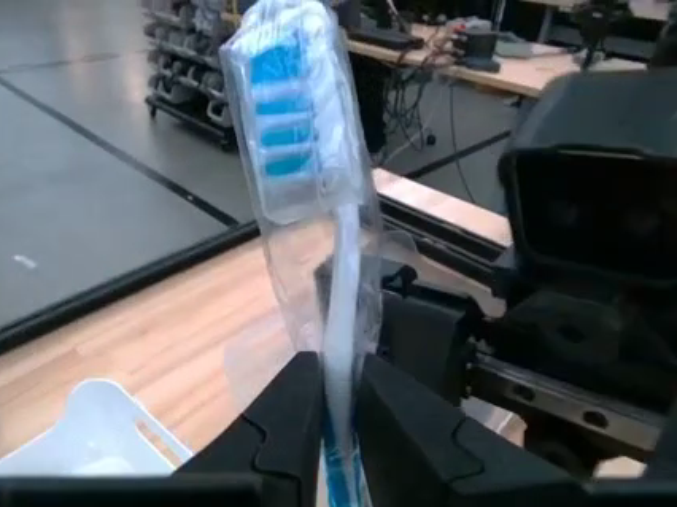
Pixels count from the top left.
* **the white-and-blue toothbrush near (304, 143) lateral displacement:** 0.008 m to the left.
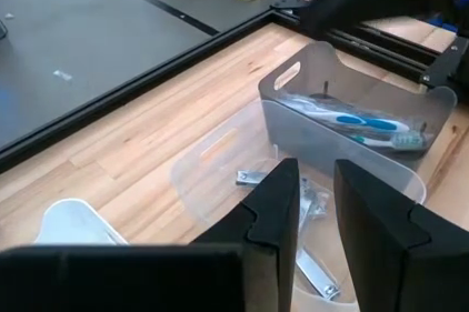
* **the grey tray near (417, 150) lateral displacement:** 0.142 m to the right.
